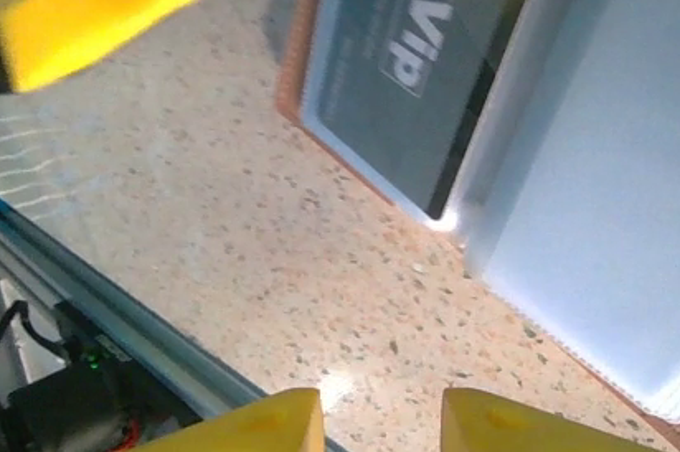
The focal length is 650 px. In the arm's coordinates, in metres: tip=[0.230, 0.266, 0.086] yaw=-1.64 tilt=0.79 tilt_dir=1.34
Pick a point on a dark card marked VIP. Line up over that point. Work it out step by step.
Dark card marked VIP: at (444, 10)
Spot straight below the gripper: (606, 263)
Gap right in the picture ≈ -0.044 m
Gap up in the picture ≈ 0.051 m
Picture right, in the arm's axes = (cos(yaw), sin(yaw)) = (cos(-1.64), sin(-1.64)) = (-0.069, -0.998)
Picture up, in the arm's axes = (-sin(yaw), cos(yaw)) = (0.998, -0.069)
Move = gap right × picture right + gap up × picture up = -0.044 × (-0.069, -0.998) + 0.051 × (0.998, -0.069) = (0.054, 0.040) m
Goal = tip + move = (0.230, 0.266) + (0.054, 0.040) = (0.284, 0.306) m
Distance to move = √(0.054² + 0.040²) = 0.067 m
Lined up before moving (within 0.02 m)? 0.067 ≥ 0.02, so no
